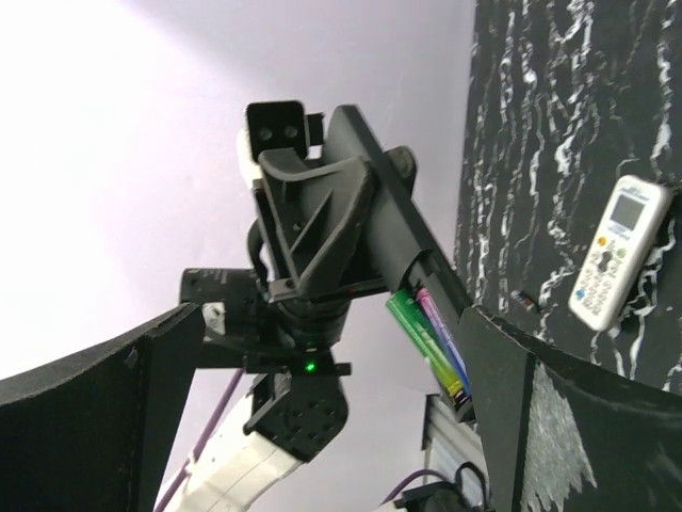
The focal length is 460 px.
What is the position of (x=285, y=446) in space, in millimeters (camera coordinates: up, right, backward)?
(-142, -42, -344)

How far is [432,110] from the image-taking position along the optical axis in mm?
750

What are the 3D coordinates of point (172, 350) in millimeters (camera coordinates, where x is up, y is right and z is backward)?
(-26, -46, -126)

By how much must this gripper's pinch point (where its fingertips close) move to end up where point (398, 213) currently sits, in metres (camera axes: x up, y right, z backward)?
(0.036, 0.026, -0.032)

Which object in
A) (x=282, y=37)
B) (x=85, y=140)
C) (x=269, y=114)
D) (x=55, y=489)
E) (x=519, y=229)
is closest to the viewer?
(x=55, y=489)

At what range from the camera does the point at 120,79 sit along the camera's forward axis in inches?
26.13

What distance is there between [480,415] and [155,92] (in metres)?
0.686

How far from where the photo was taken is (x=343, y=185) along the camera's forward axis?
0.207m

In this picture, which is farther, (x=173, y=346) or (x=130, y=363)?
(x=173, y=346)

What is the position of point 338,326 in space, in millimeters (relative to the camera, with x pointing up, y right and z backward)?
(-52, -2, -336)

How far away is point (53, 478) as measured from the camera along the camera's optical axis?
0.249ft

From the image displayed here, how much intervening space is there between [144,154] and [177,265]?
16.7 cm

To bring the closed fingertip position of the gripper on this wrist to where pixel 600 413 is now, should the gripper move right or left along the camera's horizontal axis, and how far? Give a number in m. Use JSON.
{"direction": "right", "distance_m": 0.042}

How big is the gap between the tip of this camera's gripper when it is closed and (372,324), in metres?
0.607

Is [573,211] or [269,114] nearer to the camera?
[269,114]

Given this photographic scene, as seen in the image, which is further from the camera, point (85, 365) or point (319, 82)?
point (319, 82)

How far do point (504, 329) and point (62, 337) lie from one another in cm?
70.8

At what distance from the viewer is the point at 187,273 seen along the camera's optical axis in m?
0.324

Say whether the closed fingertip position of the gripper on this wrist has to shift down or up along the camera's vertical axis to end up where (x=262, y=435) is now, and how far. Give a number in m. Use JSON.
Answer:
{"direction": "down", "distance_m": 0.114}

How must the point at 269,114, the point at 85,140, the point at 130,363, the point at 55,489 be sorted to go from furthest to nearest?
1. the point at 85,140
2. the point at 269,114
3. the point at 130,363
4. the point at 55,489

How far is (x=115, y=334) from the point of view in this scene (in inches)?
26.64

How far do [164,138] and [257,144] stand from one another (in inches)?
16.91

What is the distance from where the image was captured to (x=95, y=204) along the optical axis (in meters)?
0.664

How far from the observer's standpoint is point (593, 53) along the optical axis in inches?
18.13

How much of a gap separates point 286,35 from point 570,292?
54.4 centimetres

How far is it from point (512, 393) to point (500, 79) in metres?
0.638

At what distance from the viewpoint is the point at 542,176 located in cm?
52.7
